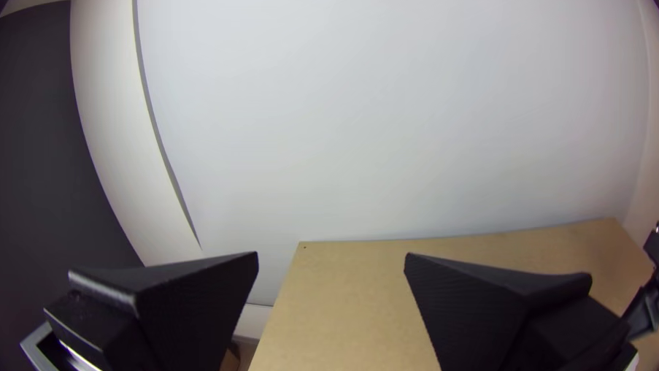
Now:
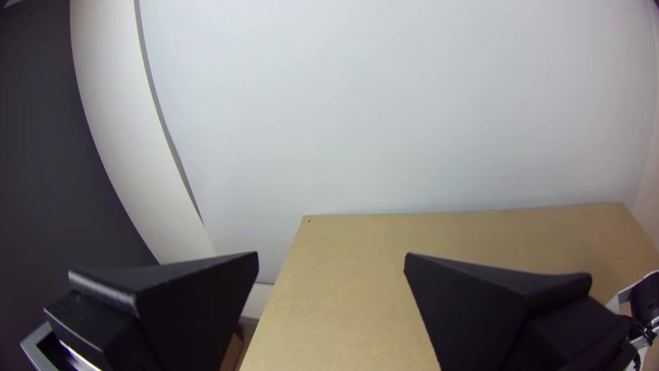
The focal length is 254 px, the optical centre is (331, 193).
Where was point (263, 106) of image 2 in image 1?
[261, 132]
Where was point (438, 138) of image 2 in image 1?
[432, 166]
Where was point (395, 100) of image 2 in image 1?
[392, 129]
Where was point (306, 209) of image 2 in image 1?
[301, 233]
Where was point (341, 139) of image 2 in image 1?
[337, 166]
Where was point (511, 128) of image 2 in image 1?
[504, 155]
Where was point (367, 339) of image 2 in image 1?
[361, 362]
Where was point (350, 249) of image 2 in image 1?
[345, 274]
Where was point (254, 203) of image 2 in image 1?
[250, 225]
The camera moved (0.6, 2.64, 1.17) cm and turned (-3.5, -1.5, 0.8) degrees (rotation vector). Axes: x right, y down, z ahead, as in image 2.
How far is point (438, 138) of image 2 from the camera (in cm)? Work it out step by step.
Same point in image 1: (432, 166)
Lens distortion: too large to triangulate
Depth ≈ 54.9 cm
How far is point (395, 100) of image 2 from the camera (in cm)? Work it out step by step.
Same point in image 1: (392, 129)
Lens distortion: too large to triangulate
Depth ≈ 51.9 cm
